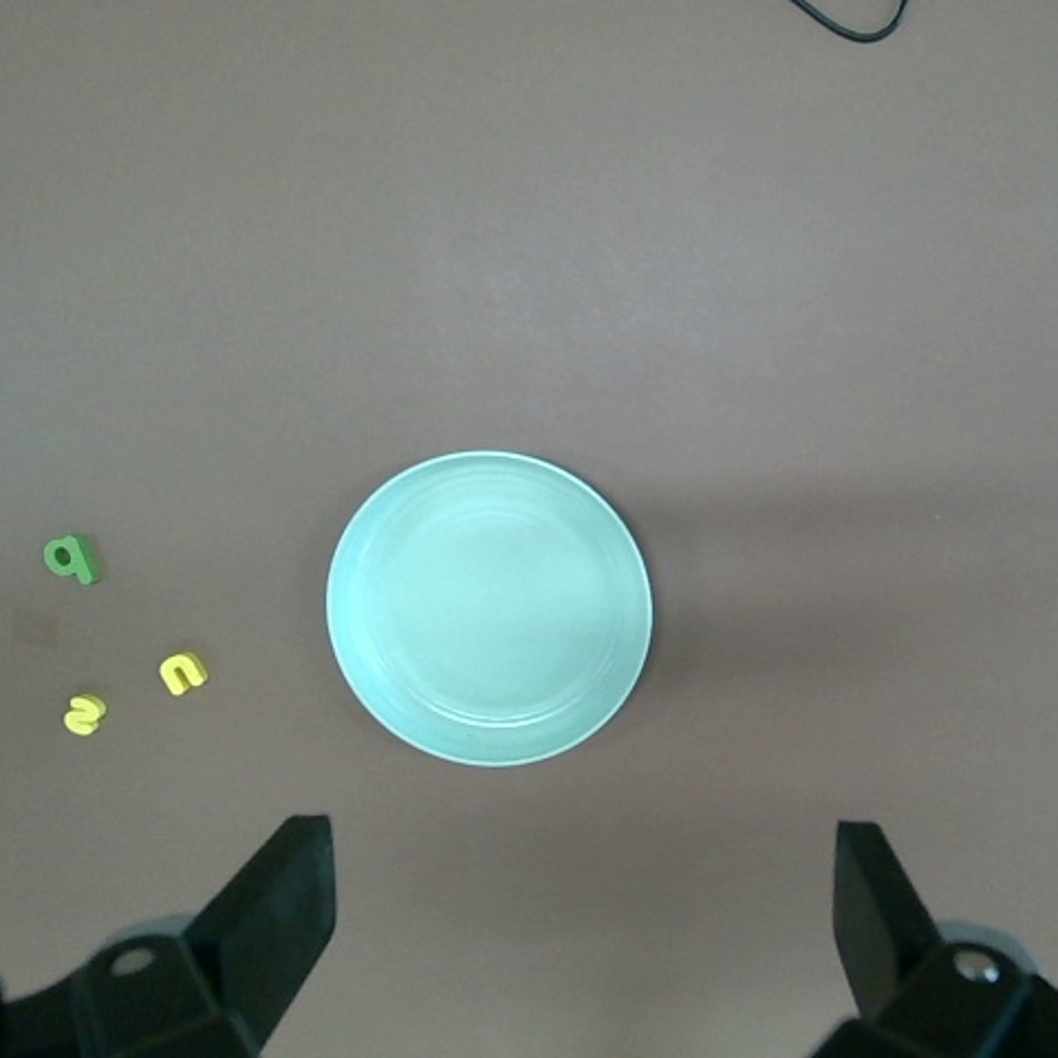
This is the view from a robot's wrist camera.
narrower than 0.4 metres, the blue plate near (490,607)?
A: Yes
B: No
A

